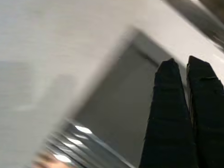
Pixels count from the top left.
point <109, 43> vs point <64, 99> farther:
point <109, 43>
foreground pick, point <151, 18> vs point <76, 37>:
point <76, 37>
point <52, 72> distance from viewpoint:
16.0 in
